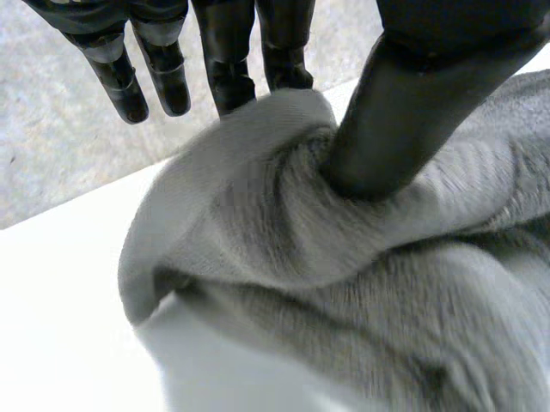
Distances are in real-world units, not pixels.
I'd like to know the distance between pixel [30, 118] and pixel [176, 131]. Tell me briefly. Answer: Around 24.4 centimeters.
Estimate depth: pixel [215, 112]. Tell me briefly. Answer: 72.0 centimeters.
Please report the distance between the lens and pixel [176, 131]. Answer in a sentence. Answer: That's 68.7 centimeters.
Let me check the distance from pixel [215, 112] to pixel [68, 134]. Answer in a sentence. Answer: My estimate is 28.0 centimeters.
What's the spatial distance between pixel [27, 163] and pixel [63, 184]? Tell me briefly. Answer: roughly 6.3 centimeters
